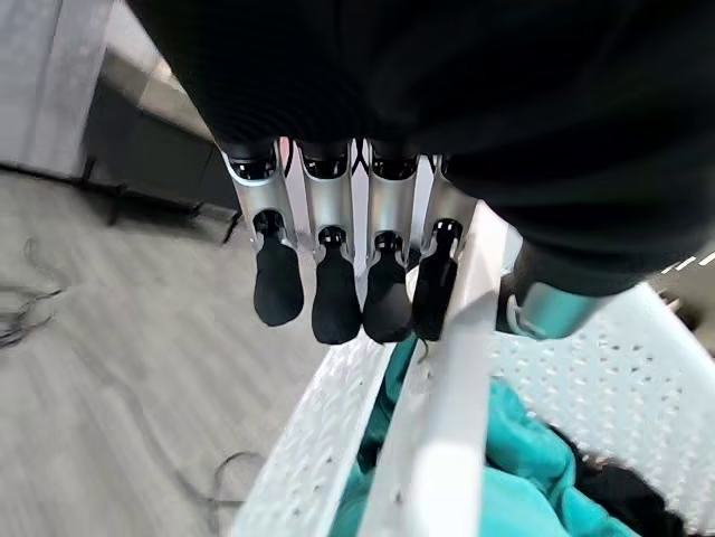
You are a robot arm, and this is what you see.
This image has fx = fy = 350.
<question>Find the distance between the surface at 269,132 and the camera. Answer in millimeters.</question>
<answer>70</answer>
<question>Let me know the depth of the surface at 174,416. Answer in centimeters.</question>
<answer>83.6</answer>
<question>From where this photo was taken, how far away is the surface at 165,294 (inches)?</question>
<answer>45.9</answer>
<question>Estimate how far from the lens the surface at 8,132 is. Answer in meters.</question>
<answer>1.315</answer>
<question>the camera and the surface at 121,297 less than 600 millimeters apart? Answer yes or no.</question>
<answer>No</answer>
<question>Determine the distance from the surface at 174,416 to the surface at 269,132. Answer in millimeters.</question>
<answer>942</answer>
